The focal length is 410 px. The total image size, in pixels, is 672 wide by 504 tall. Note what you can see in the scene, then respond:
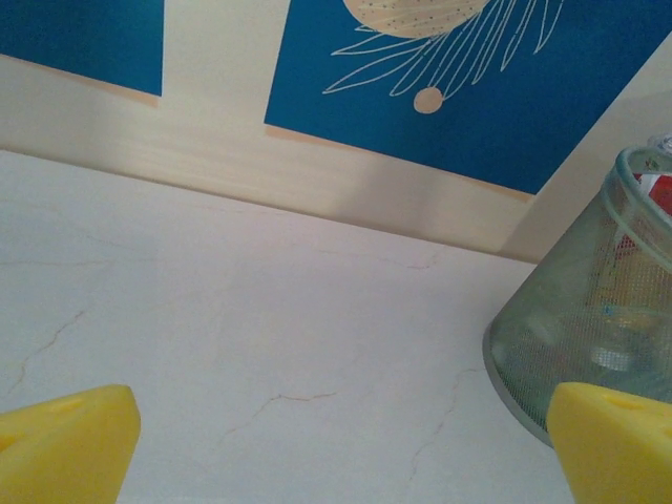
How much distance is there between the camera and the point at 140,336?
414 mm

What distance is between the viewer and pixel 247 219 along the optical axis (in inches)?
22.71

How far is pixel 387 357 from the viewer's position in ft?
1.613

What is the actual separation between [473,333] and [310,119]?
0.358m

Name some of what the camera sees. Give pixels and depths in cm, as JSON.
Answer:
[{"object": "bin", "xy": [588, 326], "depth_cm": 39.0}]

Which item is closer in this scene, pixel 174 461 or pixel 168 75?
pixel 174 461

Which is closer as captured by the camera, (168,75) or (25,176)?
(168,75)

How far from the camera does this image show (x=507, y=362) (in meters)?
0.492

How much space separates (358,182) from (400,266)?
13.7cm

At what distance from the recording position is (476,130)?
54.4 centimetres

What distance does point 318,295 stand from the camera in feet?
1.719

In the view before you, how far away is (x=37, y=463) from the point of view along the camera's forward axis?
6.5 centimetres

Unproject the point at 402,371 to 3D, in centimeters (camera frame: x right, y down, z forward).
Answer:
(7.8, 14.1, 48.5)

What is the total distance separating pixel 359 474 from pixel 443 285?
30.8cm

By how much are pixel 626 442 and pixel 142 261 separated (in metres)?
0.491

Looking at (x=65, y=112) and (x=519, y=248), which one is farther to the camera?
(x=519, y=248)

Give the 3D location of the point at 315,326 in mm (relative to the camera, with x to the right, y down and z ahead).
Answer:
(-25, 88, 490)

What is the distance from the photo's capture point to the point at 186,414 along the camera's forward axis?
377 millimetres
